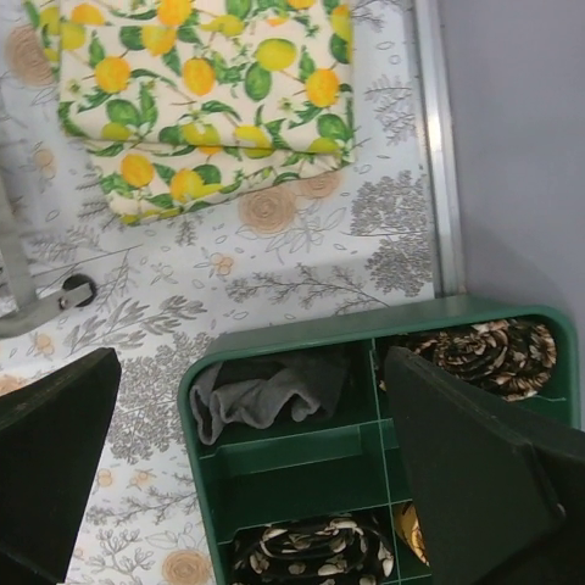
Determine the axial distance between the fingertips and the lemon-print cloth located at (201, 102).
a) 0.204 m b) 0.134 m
a)
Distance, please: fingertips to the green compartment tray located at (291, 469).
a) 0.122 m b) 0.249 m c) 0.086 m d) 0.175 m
b)
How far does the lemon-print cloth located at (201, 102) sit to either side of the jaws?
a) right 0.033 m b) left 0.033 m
b)
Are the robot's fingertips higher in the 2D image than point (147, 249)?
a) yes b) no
b)
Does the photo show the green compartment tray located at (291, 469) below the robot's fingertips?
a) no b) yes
b)
